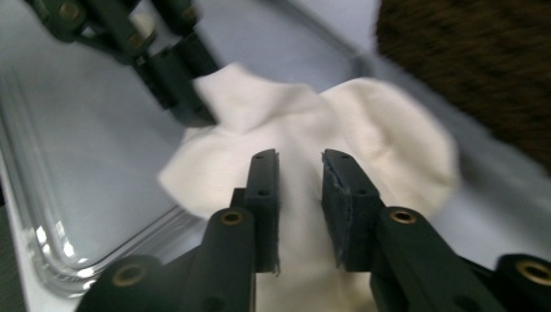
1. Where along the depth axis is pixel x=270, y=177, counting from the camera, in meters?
0.08 m
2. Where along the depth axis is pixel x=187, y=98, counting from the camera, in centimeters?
12 cm
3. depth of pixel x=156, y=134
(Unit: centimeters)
16 cm
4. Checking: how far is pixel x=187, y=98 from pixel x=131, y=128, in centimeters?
7 cm
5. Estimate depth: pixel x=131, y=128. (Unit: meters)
0.17 m
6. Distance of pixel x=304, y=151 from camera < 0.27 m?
yes
